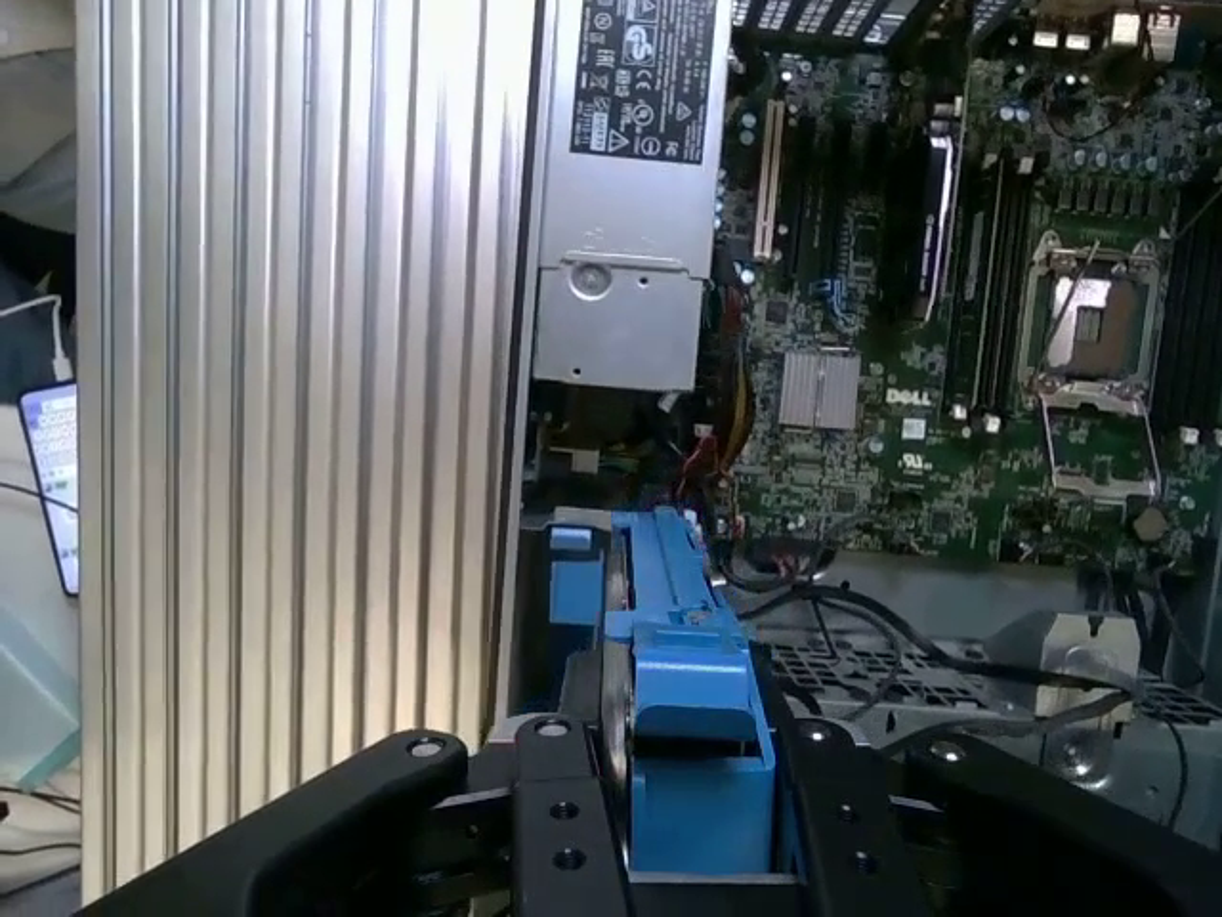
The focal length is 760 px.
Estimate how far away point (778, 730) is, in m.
0.120
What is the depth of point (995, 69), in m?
0.421
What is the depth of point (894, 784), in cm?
11.5
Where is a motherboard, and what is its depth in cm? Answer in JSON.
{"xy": [969, 237], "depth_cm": 42.3}
